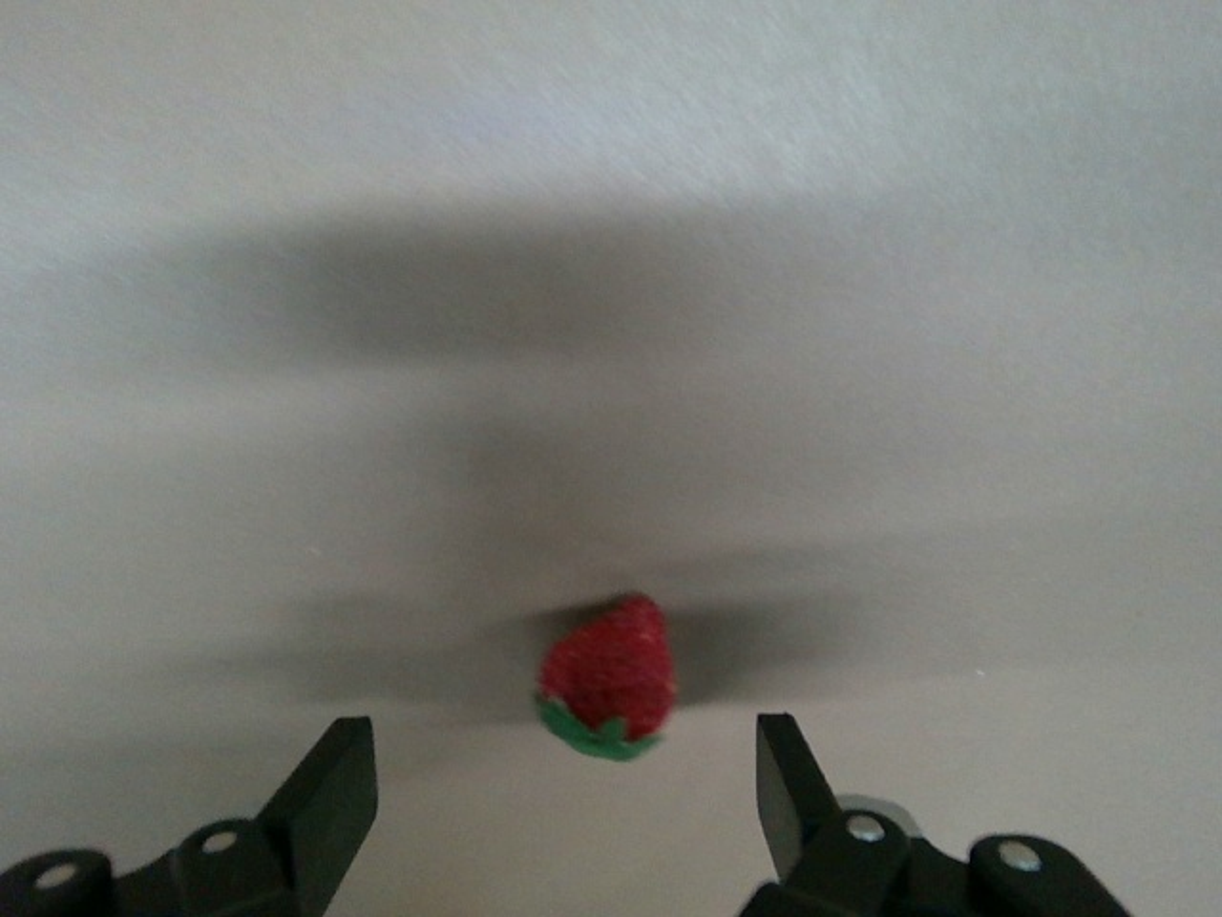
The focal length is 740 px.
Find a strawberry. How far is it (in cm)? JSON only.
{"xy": [604, 698], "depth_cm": 16.9}
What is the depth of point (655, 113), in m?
0.15
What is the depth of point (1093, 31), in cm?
14.1
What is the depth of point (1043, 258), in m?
0.15
